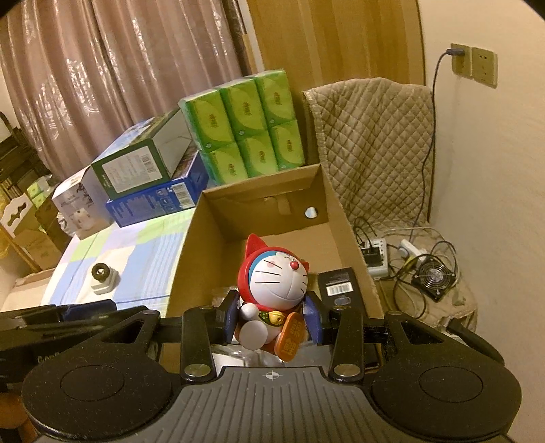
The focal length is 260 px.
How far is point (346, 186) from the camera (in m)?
0.737
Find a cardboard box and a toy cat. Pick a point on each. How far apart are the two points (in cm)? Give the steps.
Cardboard box: pixel (344, 218), depth ≈ 29.8 cm
Toy cat: pixel (273, 293), depth ≈ 12.8 cm
Gap in the image plane ≈ 10.1 cm
Depth gap = 29.8 − 12.8 = 17.0 cm
Total distance = √(gap in the image plane² + depth gap²) = √(10.1² + 17.0²) = 19.8 cm
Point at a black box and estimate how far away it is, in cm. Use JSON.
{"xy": [337, 286], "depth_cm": 28.2}
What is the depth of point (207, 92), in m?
0.481
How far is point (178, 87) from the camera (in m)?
1.283
